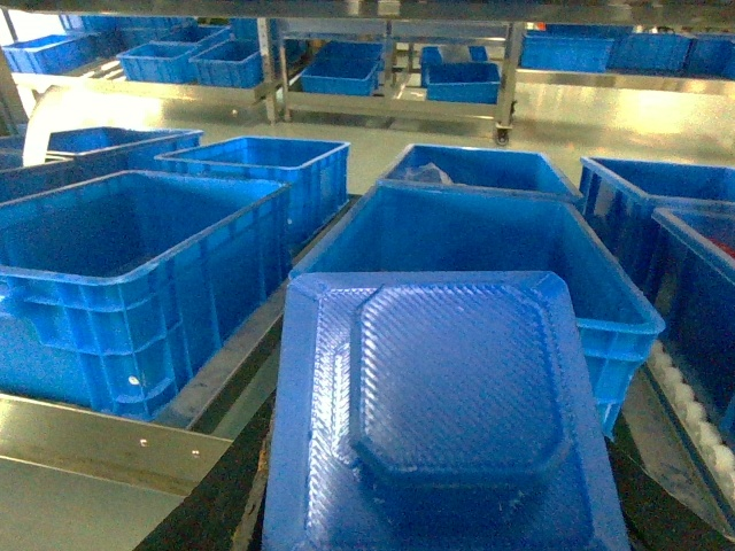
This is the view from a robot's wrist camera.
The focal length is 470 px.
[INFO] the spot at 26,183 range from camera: 82.5 cm
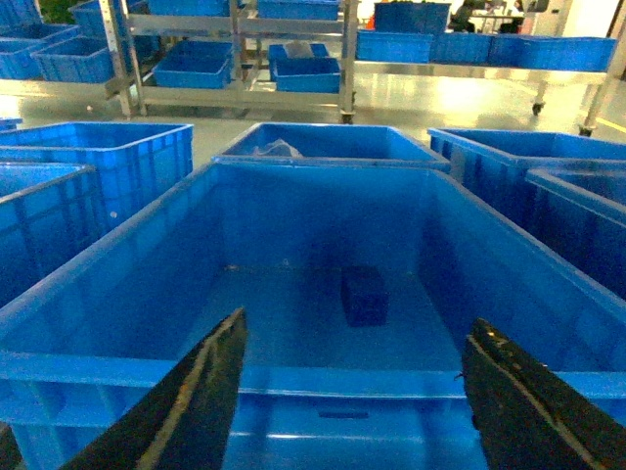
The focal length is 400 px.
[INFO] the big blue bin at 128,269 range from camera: 29.3 cm
